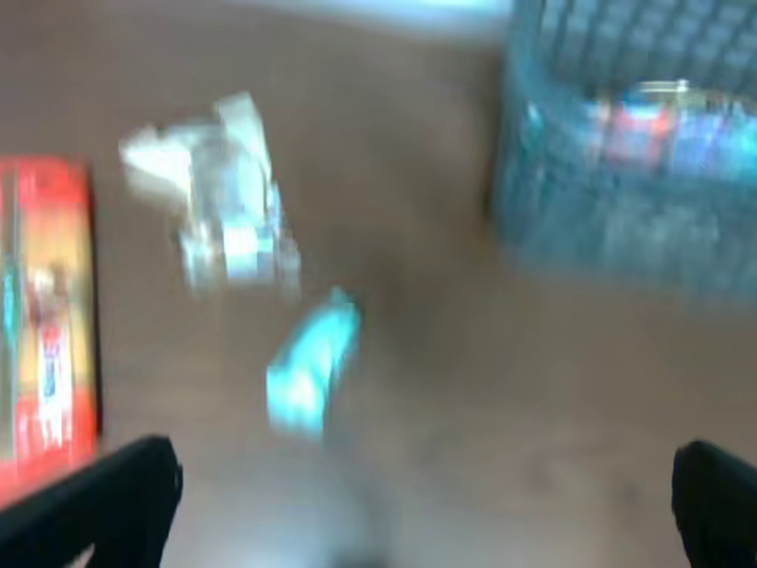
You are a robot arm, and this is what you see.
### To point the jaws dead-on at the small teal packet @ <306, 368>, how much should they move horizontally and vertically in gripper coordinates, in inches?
Left: 4 inches and down: 9 inches.

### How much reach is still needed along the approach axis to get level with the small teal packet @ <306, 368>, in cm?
34 centimeters.

